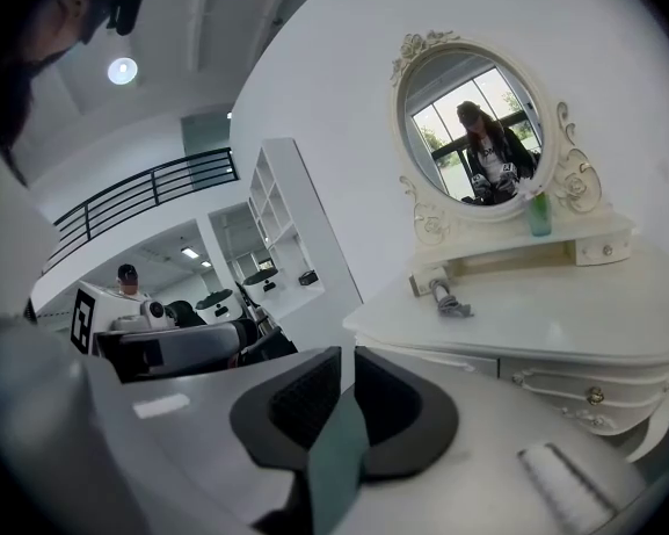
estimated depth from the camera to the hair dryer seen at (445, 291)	41.5 cm
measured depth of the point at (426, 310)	43.9 cm
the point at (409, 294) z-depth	57.1 cm
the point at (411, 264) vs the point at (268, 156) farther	the point at (268, 156)
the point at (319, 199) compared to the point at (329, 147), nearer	the point at (329, 147)
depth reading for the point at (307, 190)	113.6 cm
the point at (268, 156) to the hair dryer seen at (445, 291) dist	125.4 cm
